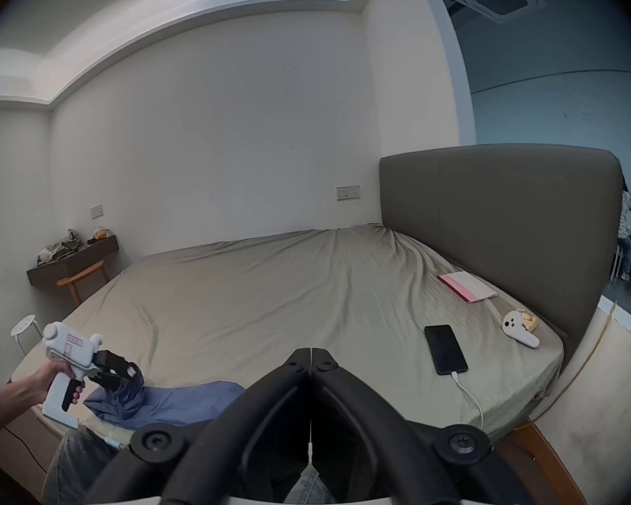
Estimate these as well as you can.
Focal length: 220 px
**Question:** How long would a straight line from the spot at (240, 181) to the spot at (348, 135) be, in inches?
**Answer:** 33.1 in

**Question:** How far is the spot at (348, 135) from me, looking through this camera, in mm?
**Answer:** 1451 mm

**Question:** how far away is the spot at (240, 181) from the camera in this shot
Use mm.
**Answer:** 1466 mm

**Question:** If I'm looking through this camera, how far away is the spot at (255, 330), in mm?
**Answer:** 603 mm

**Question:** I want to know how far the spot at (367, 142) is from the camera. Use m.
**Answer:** 1.480 m

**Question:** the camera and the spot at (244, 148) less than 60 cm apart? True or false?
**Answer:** False

